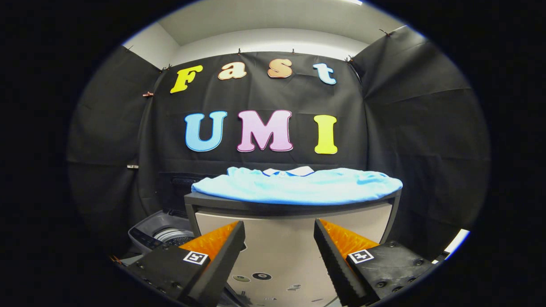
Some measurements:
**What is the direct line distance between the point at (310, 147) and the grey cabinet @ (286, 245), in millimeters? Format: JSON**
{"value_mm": 802}

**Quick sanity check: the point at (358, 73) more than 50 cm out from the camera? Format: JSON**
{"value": true}

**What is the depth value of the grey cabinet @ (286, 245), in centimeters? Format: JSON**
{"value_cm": 21.4}

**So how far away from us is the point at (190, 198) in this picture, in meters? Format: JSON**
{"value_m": 0.217}

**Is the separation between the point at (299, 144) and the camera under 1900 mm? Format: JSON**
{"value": true}

